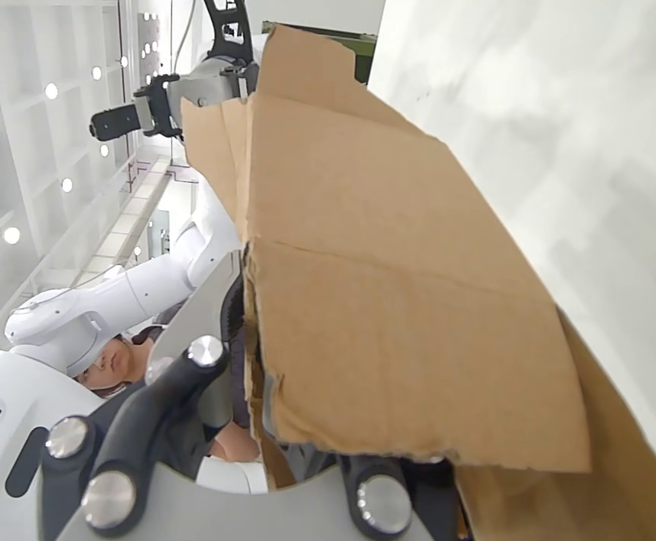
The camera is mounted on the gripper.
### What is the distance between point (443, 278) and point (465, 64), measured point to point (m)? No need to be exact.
0.33 m

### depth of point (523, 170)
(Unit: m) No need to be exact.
0.28 m

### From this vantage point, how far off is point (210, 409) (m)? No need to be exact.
0.08 m

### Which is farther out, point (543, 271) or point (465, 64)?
point (465, 64)

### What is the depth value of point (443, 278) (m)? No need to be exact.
0.10 m

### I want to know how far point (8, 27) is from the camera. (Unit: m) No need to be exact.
3.61 m

